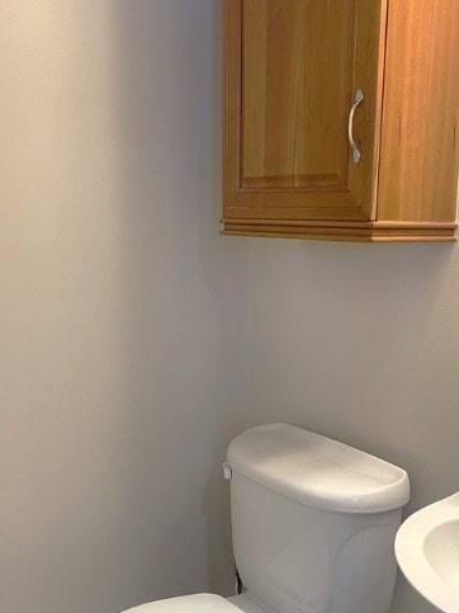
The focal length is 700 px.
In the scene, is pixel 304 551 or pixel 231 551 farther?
pixel 231 551

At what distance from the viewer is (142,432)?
1.83 metres

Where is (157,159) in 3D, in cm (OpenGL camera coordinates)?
(-18, 36, -177)

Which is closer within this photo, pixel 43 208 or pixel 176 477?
pixel 43 208

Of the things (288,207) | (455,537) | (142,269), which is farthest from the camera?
(142,269)

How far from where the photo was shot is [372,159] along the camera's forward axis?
50.6 inches

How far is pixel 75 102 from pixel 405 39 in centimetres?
74

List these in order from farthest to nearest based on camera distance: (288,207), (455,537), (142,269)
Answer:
(142,269) > (288,207) > (455,537)

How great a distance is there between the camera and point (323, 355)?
176 cm

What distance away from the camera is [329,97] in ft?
4.53

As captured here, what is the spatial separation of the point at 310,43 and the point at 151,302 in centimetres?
73

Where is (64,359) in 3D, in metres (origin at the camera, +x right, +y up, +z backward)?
(-0.40, -0.13, -1.68)

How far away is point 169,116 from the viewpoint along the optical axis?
70.2 inches

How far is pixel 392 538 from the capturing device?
1509 millimetres

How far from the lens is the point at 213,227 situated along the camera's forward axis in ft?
6.22

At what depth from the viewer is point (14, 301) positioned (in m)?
1.60

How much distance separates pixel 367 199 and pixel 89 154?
0.70 m

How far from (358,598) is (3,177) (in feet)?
3.96

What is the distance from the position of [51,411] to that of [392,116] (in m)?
1.01

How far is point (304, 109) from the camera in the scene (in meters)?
1.44

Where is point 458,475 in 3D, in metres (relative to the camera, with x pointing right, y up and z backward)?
(0.49, -0.36, -1.45)

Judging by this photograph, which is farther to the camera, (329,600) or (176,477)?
(176,477)

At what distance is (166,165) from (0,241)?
0.46 m
